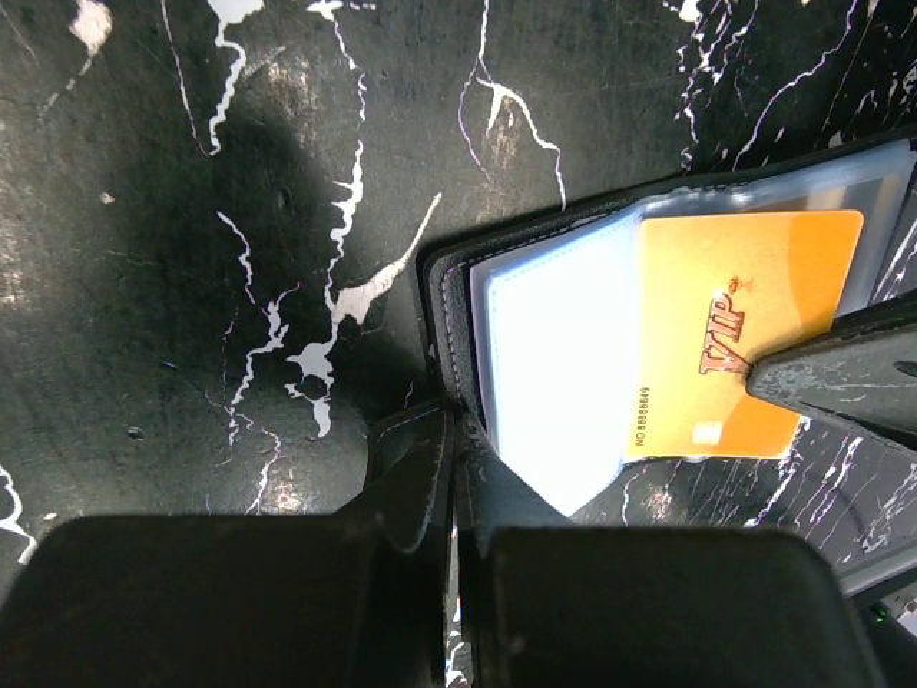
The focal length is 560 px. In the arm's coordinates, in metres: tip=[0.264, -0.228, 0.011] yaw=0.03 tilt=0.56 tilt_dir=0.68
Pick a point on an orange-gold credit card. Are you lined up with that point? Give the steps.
Orange-gold credit card: pixel (740, 287)
Spot straight below the gripper: (447, 414)
Error right in the image: about 0.080 m
Error up in the image: about 0.030 m
Image right, in the arm's axes = (cos(yaw), sin(yaw)) = (cos(0.03), sin(0.03)) = (1.000, 0.030)
Image up, in the arm's axes = (-sin(yaw), cos(yaw)) = (-0.030, 1.000)
Move = error right * image right + error up * image up = 0.080 * (1.000, 0.030) + 0.030 * (-0.030, 1.000) = (0.079, 0.032) m
Target = tip + move = (0.264, -0.228) + (0.079, 0.032) = (0.343, -0.196) m
Distance to move = sqrt(0.079^2 + 0.032^2) = 0.085 m
Lined up (within 0.02 m)? 0.085 >= 0.02, so no
